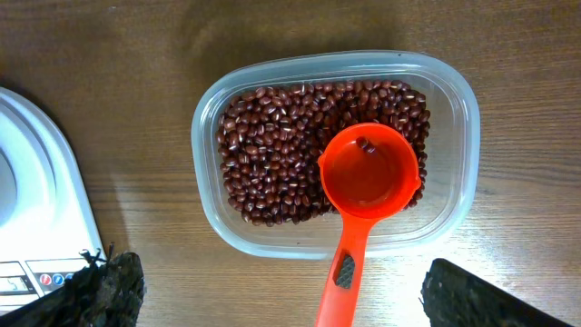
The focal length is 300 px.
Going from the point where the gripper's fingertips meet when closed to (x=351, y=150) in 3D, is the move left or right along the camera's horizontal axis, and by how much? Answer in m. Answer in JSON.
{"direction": "right", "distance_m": 0.042}

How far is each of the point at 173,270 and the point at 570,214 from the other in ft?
1.140

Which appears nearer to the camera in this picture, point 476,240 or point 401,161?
point 401,161

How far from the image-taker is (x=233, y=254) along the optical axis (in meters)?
0.276

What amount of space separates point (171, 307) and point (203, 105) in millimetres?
236

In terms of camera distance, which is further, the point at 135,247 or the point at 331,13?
the point at 135,247

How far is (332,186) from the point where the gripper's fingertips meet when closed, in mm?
100

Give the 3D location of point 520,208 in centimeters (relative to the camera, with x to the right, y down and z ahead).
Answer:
(18.8, 3.7, 23.6)

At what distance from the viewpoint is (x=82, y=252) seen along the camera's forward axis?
0.882 ft

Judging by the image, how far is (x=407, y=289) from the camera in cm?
26.5

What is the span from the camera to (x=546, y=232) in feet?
0.781

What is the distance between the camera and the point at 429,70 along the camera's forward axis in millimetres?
151

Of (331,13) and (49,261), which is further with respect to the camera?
(49,261)

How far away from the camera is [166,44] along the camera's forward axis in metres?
0.235

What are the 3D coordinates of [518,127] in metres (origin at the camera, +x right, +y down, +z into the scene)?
(0.175, -0.027, 0.221)

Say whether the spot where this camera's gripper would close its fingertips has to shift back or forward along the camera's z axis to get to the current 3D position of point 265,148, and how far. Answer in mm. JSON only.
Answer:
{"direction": "forward", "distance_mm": 95}

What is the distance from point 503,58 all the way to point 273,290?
0.269m

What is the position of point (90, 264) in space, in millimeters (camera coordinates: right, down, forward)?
(-184, 95, 272)

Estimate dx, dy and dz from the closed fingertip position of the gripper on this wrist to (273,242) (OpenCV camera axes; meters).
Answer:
(-0.009, 0.016, 0.093)

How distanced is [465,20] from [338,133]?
0.412 feet

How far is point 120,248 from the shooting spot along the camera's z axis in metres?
0.289

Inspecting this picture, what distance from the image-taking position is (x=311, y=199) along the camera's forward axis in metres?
0.202

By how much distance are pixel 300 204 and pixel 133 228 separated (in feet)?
0.585

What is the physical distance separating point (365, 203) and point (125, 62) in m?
0.221

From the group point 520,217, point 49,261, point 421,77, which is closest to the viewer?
point 421,77

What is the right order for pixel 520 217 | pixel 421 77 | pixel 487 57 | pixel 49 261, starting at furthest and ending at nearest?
pixel 49 261 > pixel 520 217 > pixel 487 57 > pixel 421 77

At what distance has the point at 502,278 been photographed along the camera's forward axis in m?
0.252
